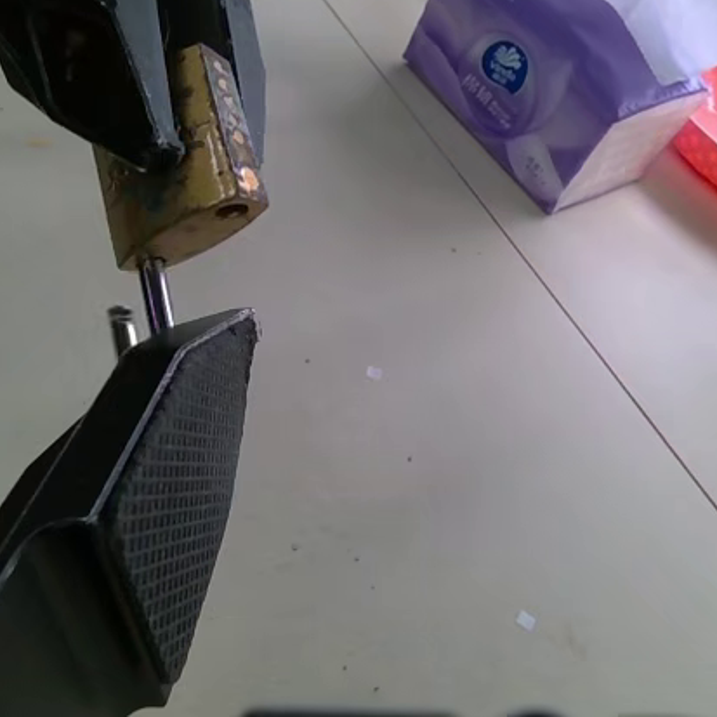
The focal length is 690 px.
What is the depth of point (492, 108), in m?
0.370
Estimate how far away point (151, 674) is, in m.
0.066
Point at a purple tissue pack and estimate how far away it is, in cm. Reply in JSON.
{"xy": [537, 65], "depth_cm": 34.0}
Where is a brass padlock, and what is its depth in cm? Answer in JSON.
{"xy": [174, 214], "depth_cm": 10.4}
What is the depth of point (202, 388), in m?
0.077
